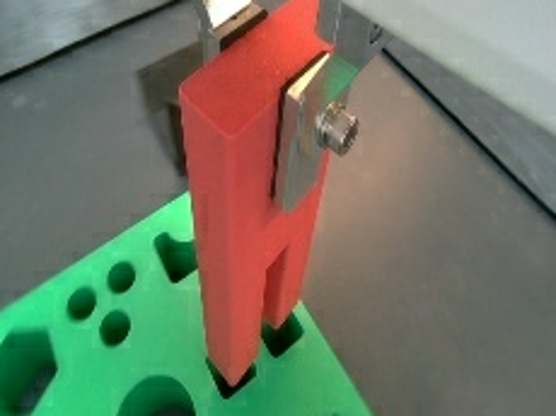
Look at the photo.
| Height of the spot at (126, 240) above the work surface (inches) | 1.9 |
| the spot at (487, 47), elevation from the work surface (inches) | 10.1 |
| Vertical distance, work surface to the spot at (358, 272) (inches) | 0.0 |
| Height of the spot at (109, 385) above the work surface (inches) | 1.9 |
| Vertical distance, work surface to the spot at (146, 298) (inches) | 1.9 |
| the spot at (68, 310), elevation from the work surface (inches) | 1.8 |
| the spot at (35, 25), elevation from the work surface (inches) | 1.1 |
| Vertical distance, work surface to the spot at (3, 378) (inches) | 1.2 |
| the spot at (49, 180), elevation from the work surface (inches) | 0.0 |
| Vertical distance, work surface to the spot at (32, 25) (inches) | 1.1 |
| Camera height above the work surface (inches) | 11.6 |
